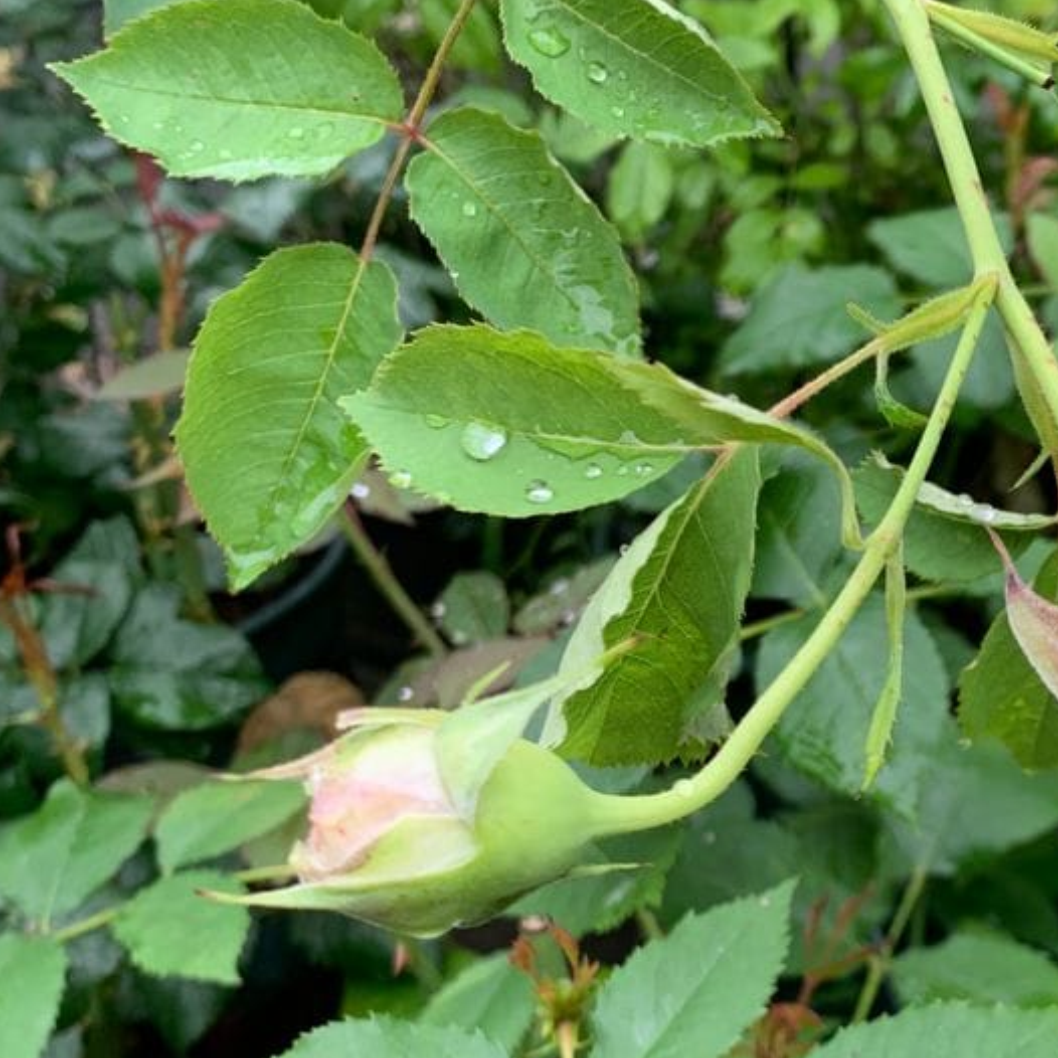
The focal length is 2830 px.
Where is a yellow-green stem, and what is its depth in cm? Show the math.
Pixel: (817, 636)
Opposite edges: (648, 829), (982, 304)
Apparent size = √((982 - 648)² + (829 - 304)²) = 622 px
Actual size ≈ 6.3 cm
Depth = focal length · actual size / apparent size = 2830 · 6.3 / 622 = 28.7 cm
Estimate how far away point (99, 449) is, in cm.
65.9
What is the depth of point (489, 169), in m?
0.354
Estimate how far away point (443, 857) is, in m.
0.276
